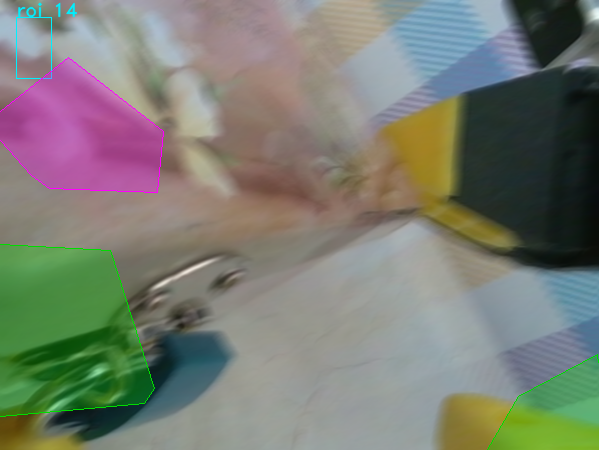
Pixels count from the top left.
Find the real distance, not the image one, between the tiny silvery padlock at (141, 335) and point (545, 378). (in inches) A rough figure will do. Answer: 27 inches
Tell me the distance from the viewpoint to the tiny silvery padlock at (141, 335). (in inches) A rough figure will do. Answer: 3 inches
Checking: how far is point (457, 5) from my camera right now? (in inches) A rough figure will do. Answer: 25 inches
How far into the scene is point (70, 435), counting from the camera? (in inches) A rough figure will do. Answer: 3 inches
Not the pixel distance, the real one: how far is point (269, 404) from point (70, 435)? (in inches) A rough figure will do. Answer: 4 inches
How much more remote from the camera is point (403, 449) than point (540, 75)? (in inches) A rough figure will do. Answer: 4 inches
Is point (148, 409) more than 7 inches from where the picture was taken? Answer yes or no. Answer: no
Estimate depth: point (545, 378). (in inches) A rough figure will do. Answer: 25 inches
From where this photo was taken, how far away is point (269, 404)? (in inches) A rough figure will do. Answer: 7 inches
